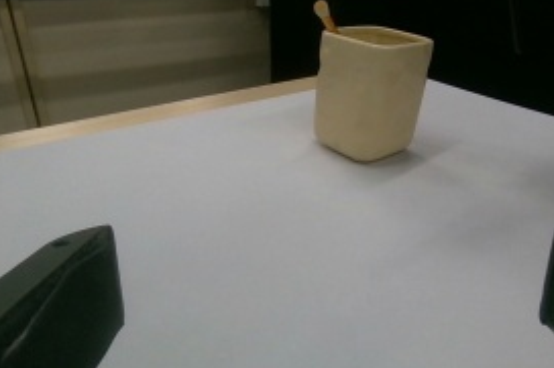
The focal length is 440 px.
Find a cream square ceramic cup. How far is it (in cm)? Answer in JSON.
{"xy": [375, 57], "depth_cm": 36.6}
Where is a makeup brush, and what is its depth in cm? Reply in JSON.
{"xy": [320, 9], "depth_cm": 39.0}
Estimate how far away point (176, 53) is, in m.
1.62
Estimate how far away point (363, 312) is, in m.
0.26
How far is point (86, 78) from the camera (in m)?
1.45
